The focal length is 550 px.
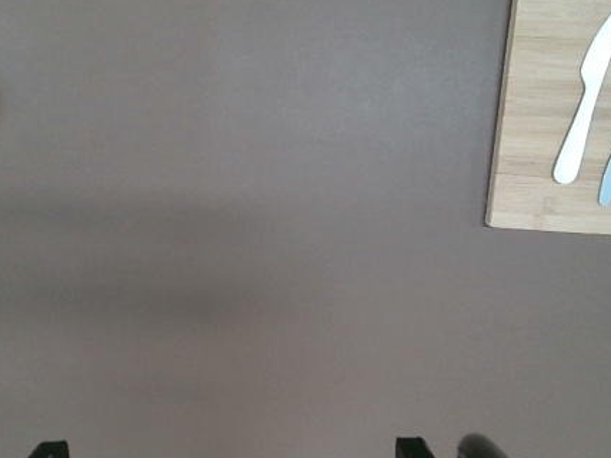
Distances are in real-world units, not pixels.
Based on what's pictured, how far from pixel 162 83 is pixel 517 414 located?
0.528m

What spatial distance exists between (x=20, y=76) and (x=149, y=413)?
394 mm

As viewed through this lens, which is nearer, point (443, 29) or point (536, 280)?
point (443, 29)

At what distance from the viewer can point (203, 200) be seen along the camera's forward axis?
58.3 cm

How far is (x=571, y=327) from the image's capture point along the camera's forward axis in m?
0.610

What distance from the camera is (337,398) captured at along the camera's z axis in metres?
0.618

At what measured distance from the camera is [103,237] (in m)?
0.586

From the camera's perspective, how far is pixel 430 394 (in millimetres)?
619

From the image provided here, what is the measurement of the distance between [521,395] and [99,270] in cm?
48.7

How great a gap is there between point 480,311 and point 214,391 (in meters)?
0.306

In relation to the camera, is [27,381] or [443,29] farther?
[27,381]

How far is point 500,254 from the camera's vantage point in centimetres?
59.7

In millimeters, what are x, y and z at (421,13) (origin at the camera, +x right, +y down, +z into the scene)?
(114, -213, 560)

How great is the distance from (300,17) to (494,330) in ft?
1.270

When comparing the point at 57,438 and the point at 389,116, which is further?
the point at 57,438

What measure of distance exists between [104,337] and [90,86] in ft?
0.896

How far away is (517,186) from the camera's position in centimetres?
57.1

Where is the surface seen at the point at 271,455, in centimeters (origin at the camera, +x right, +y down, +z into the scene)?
(-3.9, 26.2, 62.7)

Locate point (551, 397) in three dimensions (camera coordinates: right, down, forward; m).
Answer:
(0.272, 0.187, 0.621)

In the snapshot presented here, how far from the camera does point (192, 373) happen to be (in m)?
0.611

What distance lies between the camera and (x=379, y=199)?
1.924 feet
